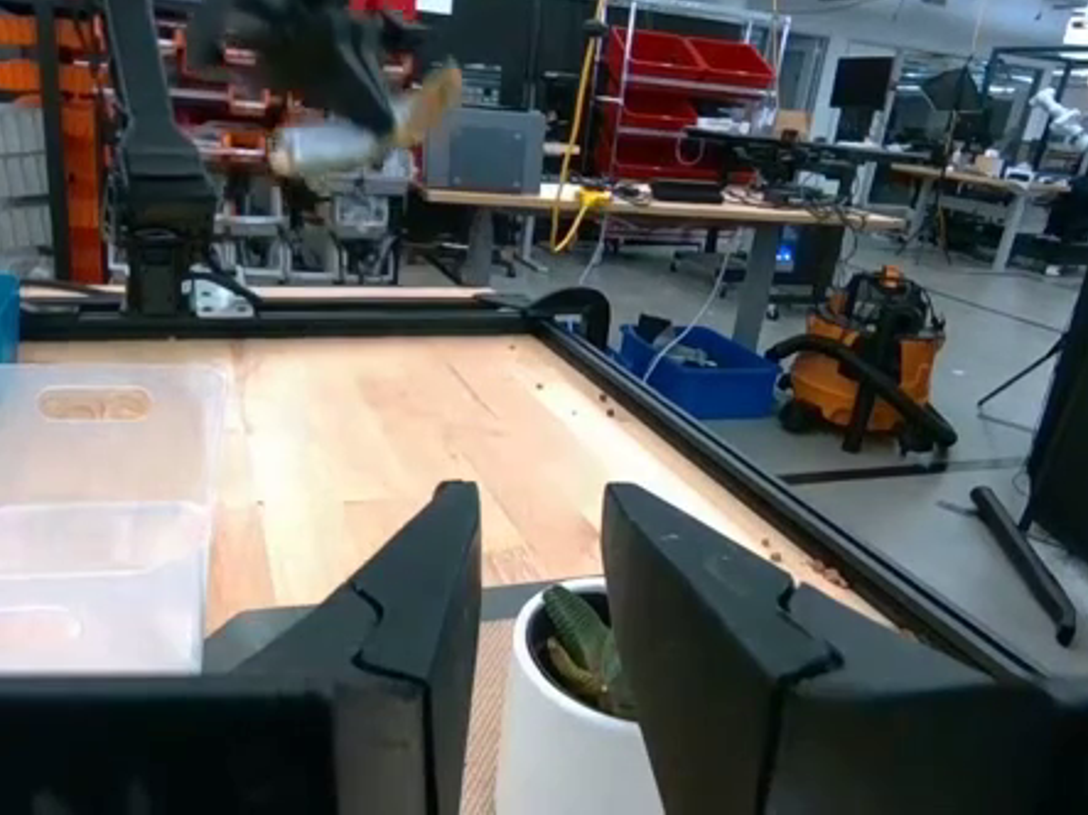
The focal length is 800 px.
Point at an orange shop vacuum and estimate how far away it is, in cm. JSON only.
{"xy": [868, 347], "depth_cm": 263.7}
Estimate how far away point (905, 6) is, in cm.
501.4
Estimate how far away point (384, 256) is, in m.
2.440
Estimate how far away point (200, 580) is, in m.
0.280
